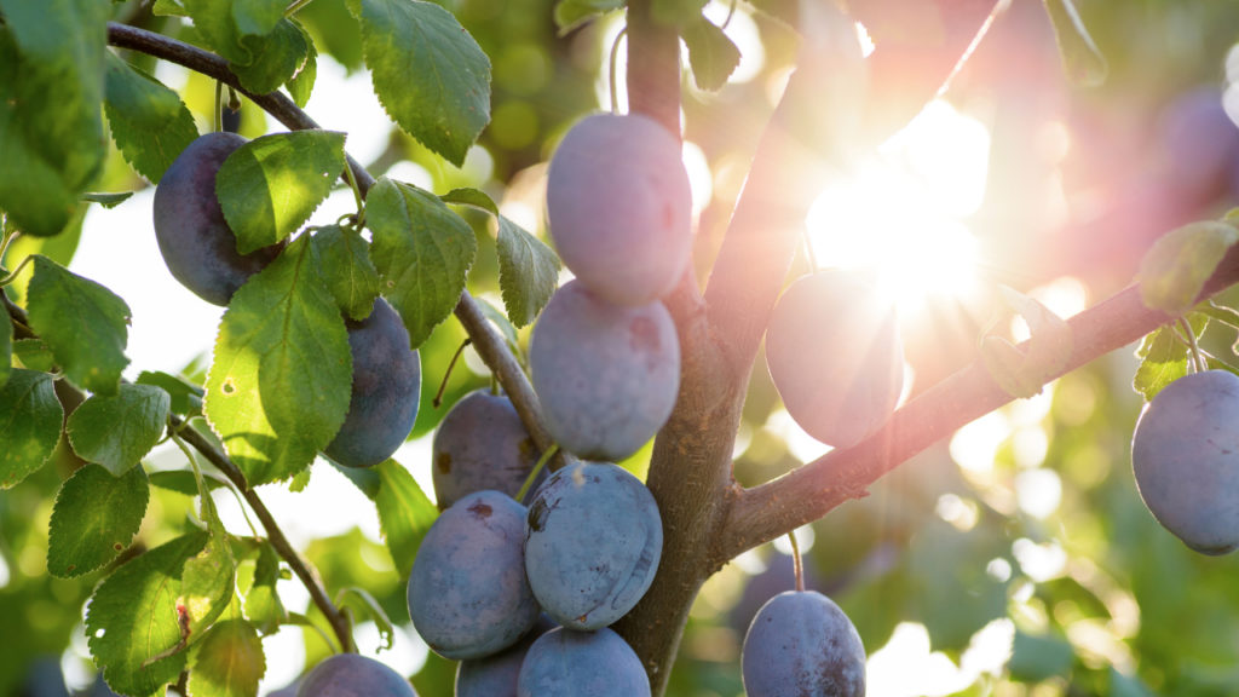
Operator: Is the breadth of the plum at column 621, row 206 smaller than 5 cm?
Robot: yes
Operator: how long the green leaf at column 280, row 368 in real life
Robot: approx. 5.9 cm
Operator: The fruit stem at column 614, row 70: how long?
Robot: approx. 1.9 cm
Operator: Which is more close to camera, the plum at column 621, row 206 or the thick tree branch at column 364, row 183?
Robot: the plum
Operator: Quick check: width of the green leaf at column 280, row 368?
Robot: approx. 3.3 cm
